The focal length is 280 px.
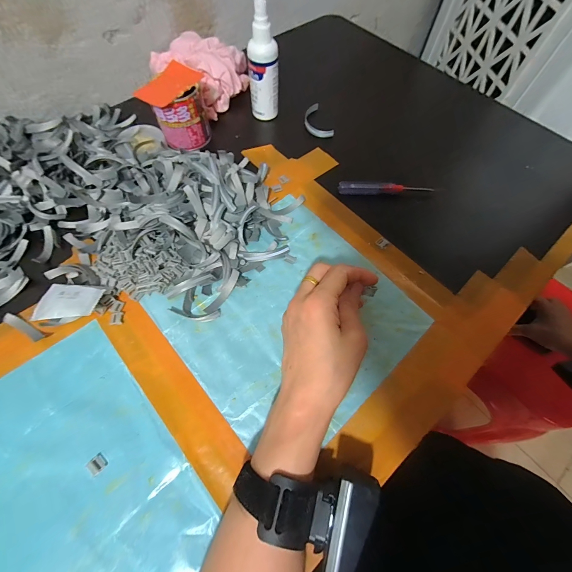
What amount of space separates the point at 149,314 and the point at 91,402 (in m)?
0.091

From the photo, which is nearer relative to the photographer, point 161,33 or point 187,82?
point 187,82

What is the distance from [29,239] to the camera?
322mm

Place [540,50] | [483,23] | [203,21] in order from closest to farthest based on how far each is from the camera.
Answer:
[203,21] → [540,50] → [483,23]

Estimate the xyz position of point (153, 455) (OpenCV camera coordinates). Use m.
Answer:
(-0.112, 0.144, 0.235)

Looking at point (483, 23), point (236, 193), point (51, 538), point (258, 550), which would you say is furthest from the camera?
point (483, 23)

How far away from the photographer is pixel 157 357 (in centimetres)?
27.1

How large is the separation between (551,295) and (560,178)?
1.013ft

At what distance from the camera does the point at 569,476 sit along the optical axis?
2.806 ft

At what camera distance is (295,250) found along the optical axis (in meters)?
0.328

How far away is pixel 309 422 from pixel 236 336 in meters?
0.117

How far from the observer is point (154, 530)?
0.705ft

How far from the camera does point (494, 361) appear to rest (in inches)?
21.91

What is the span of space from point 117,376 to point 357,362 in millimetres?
220

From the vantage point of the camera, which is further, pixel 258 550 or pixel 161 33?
pixel 161 33

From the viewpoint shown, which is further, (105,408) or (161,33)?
(161,33)

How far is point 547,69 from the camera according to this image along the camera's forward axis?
48.4 centimetres

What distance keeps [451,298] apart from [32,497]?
0.425 m

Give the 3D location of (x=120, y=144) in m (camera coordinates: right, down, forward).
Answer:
(-0.222, -0.190, 0.373)

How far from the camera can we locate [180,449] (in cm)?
23.8

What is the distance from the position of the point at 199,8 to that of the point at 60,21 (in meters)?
0.195

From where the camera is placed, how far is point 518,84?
0.533 metres

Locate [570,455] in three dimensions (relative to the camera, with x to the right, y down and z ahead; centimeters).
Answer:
(87.7, 52.3, 85.8)
